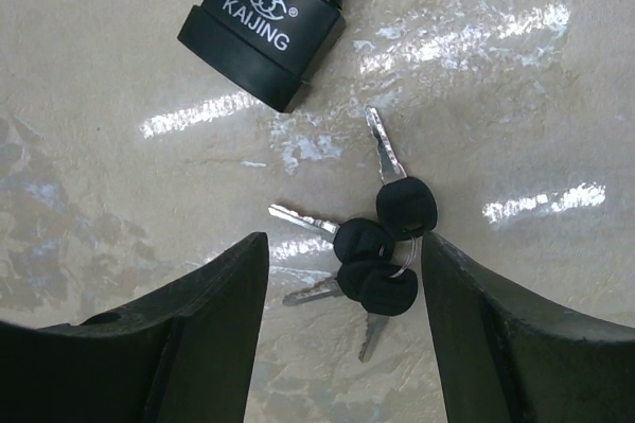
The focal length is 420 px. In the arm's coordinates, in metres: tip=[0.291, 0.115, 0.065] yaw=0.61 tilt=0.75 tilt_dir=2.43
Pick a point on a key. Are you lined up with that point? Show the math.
Key: at (358, 239)
Where the gripper would land, going straight down: (369, 211)
Gap right in the image ~ -0.004 m
Gap up in the image ~ -0.012 m
Image right, in the arm's axes = (cos(yaw), sin(yaw)) = (cos(0.61), sin(0.61)) = (0.820, 0.573)
Image up, in the arm's axes = (-sin(yaw), cos(yaw)) = (-0.573, 0.820)
Move = gap right * image right + gap up * image up = -0.004 * (0.820, 0.573) + (-0.012) * (-0.573, 0.820) = (0.004, -0.012) m
New position = tip + move = (0.291, 0.115) + (0.004, -0.012) = (0.295, 0.103) m
Distance to move = sqrt(0.004**2 + (-0.012)**2) = 0.013 m
Lined up (within 0.02 m)? 0.013 < 0.02, so yes
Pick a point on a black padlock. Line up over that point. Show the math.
Black padlock: at (262, 29)
Where the gripper would land, going straight down: (369, 211)
Gap right in the image ~ -0.038 m
Gap up in the image ~ 0.079 m
Image right, in the arm's axes = (cos(yaw), sin(yaw)) = (cos(0.61), sin(0.61)) = (0.820, 0.573)
Image up, in the arm's axes = (-sin(yaw), cos(yaw)) = (-0.573, 0.820)
Move = gap right * image right + gap up * image up = -0.038 * (0.820, 0.573) + 0.079 * (-0.573, 0.820) = (-0.076, 0.043) m
New position = tip + move = (0.291, 0.115) + (-0.076, 0.043) = (0.215, 0.158) m
Distance to move = sqrt((-0.076)**2 + 0.043**2) = 0.087 m
Lined up before the move (within 0.02 m)? 0.087 >= 0.02, so no
